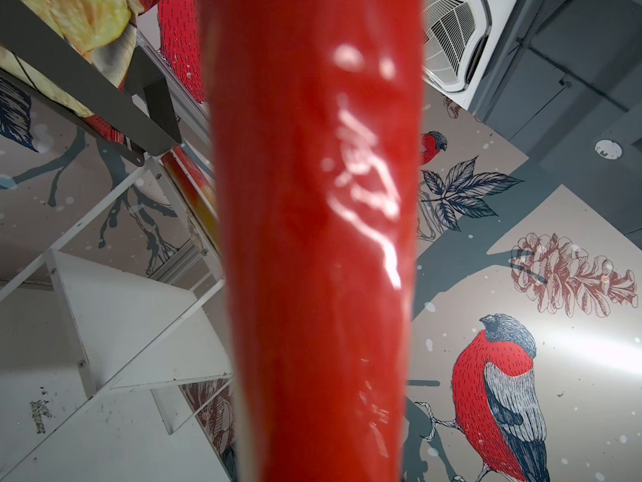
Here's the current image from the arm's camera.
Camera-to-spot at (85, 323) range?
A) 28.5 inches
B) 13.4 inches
B
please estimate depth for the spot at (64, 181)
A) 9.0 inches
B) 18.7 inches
B
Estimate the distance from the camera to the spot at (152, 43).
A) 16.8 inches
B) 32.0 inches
A
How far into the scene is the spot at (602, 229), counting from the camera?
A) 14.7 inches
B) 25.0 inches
B
